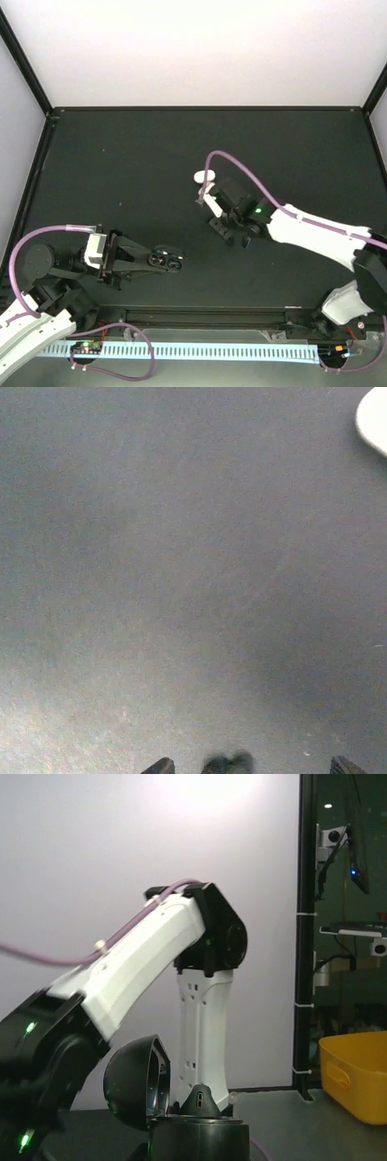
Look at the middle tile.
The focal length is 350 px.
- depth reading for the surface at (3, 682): 191 mm
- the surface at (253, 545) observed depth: 202 mm
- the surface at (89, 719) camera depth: 188 mm
